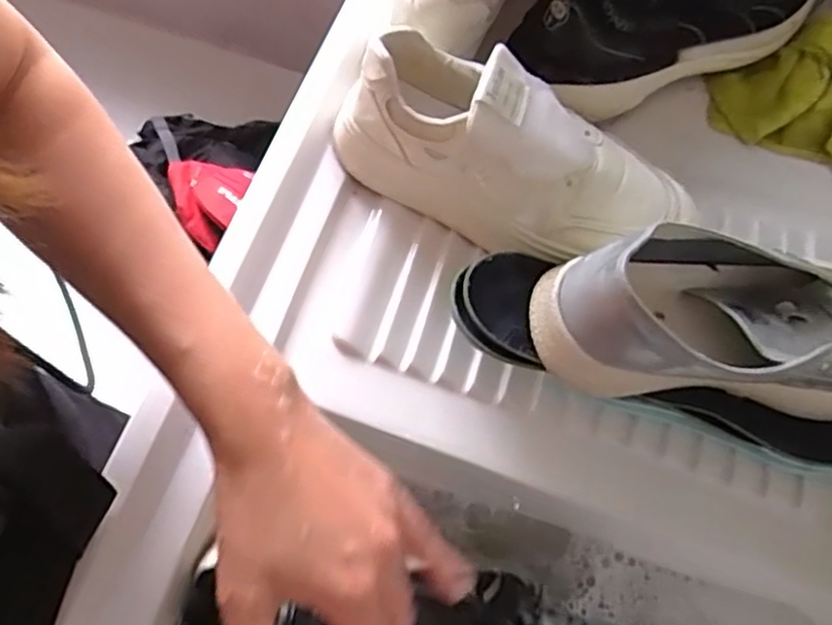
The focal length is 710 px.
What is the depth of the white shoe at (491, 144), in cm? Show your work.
Edges: (366, 47), (693, 221)
Real span across the line of sight: about 25.2 cm
Span in pixels = sqrt((693 - 366)^2 + (221 - 47)^2) = 370 px
Depth = focal length * real span / span in pixels = 710 * 25.2 / 370 = 48.4 cm
